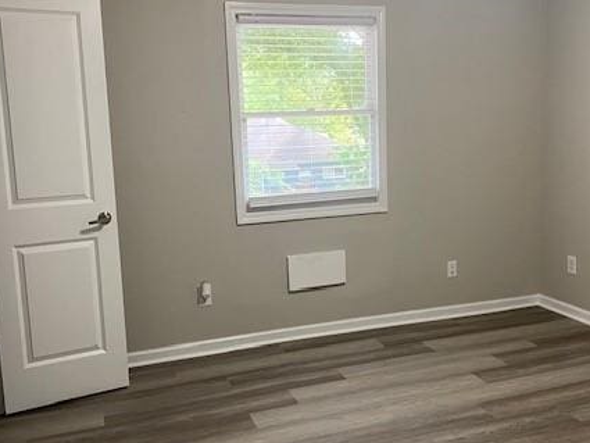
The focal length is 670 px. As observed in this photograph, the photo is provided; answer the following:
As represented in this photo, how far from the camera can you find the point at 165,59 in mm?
3905

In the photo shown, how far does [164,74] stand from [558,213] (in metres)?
2.82

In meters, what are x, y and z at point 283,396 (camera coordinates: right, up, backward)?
(-0.06, -0.91, -3.49)

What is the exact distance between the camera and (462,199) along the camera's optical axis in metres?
4.61

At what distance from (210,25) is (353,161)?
1.23 metres

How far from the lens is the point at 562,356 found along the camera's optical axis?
3.85 m

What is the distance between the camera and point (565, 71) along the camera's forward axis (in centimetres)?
448

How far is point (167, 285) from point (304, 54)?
5.39 feet

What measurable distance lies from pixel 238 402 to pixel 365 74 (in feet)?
7.22

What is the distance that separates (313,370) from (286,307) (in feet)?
2.00

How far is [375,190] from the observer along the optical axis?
444 cm

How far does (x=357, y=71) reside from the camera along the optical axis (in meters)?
4.31

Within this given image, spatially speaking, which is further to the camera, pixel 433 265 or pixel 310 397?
pixel 433 265

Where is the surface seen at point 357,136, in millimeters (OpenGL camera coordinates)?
(407, 550, -4367)

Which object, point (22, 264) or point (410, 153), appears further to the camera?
point (410, 153)

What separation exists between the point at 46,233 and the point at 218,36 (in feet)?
4.89

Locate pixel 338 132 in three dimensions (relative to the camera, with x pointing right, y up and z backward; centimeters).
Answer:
(28, 57, -431)

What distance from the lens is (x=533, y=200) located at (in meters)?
4.78

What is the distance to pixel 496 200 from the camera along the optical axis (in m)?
4.68

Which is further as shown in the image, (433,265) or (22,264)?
(433,265)

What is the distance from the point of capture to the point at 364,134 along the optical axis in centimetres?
438
